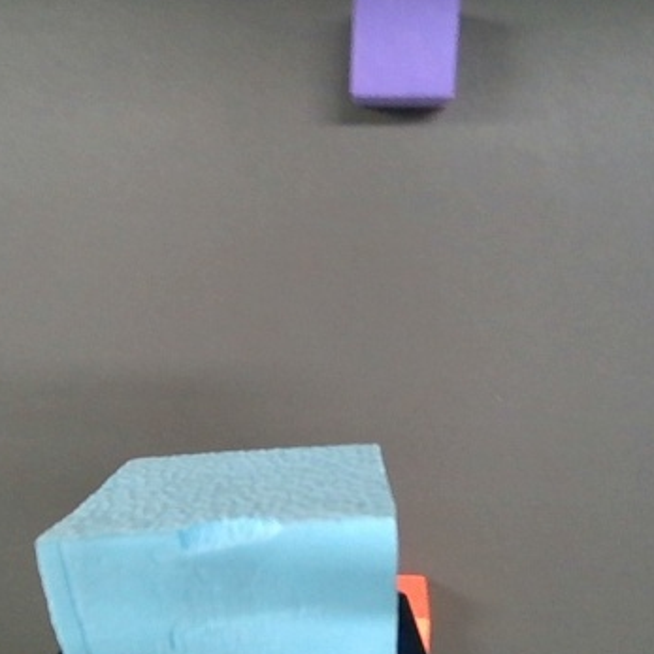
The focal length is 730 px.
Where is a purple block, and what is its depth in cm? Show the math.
Location: (404, 46)
Opposite edges: (349, 49), (458, 49)
Size in pixels = 458 - 349 = 109 px
Physical size ≈ 6.5 cm
Distance from the camera = focal length * physical size / size in pixels = 730 * 6.5 / 109 = 43.5 cm
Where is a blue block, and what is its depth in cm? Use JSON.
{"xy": [225, 634], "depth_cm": 12.4}
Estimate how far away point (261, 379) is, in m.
0.556
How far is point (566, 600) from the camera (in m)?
0.567
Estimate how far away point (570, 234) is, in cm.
50.1
